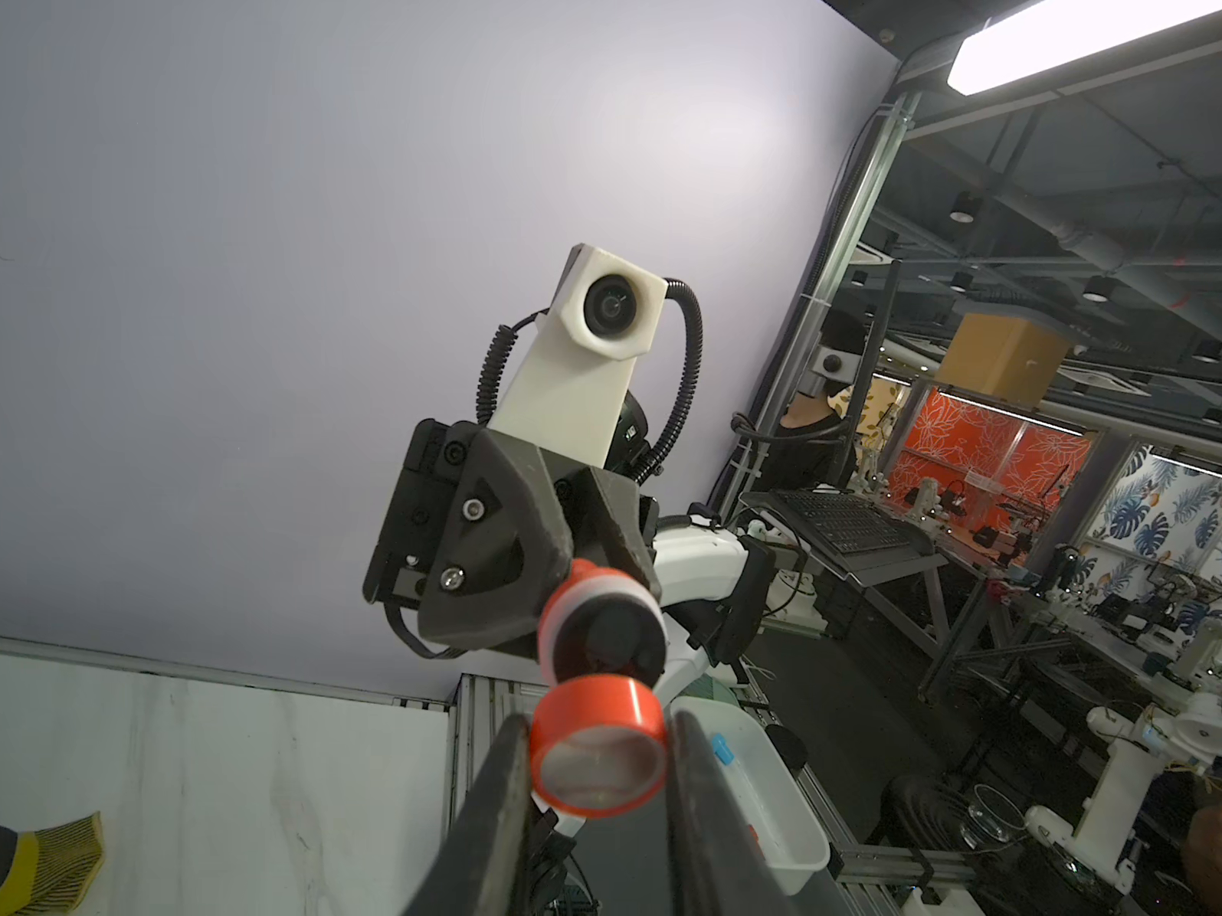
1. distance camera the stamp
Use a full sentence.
Relative to the camera, the stamp sits at a depth of 10.3 cm.
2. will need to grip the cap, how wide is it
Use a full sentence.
To fit around the cap, the fingers should spread 2.3 cm.
